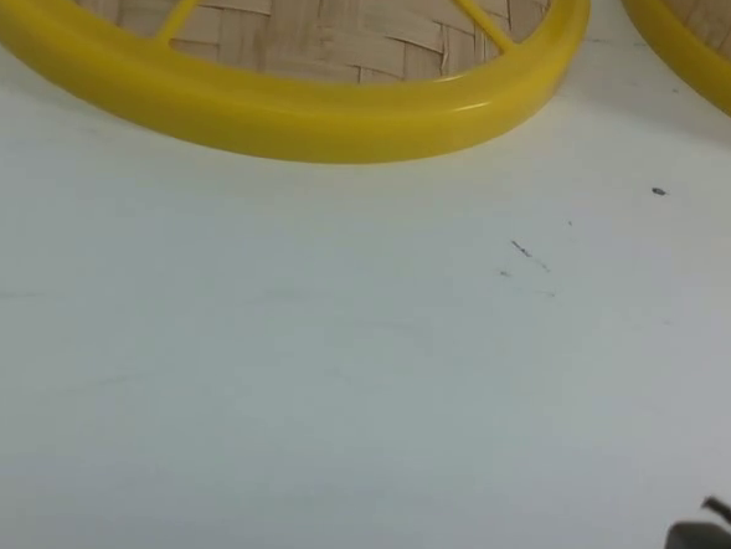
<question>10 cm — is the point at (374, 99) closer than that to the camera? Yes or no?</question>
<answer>no</answer>
